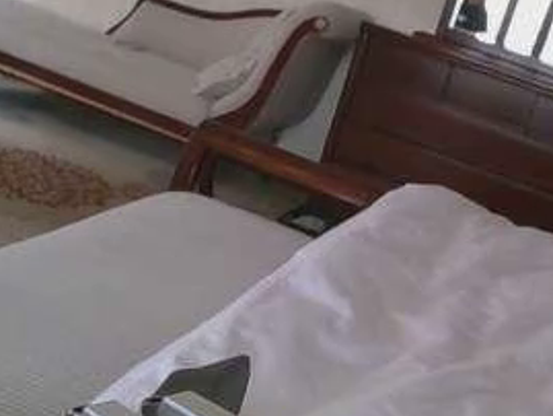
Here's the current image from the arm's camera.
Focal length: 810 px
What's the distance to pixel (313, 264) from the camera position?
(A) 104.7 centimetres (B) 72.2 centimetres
(A)
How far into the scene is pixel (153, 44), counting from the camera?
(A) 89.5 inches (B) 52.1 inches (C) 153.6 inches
(C)
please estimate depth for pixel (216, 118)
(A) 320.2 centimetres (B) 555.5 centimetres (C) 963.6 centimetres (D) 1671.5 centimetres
(A)
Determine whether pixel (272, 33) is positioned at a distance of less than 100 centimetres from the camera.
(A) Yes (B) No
(B)
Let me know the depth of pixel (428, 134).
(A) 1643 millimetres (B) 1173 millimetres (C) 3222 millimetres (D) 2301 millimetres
(C)
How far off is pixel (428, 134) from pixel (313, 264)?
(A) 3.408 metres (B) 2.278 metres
(B)
